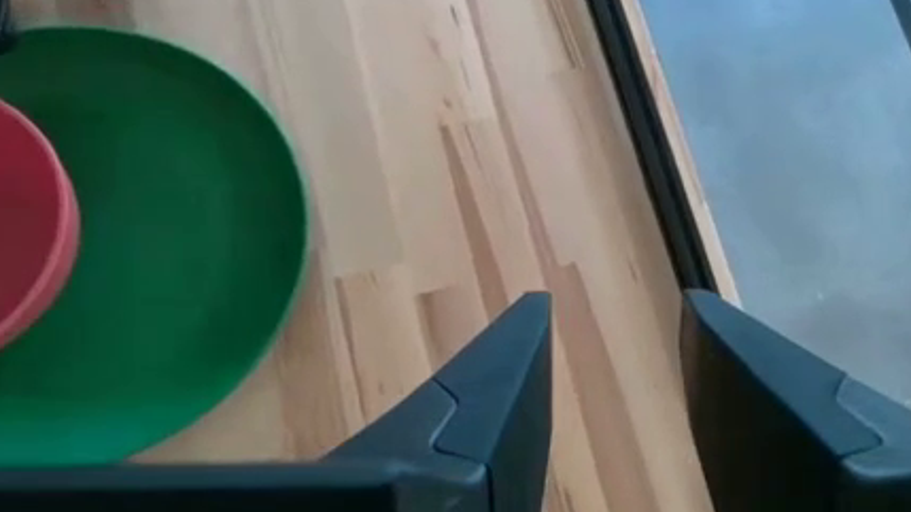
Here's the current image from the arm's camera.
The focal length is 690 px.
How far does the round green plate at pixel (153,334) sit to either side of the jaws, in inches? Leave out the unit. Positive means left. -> 10.0
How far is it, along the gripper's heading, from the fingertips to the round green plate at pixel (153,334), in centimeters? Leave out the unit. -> 25.9
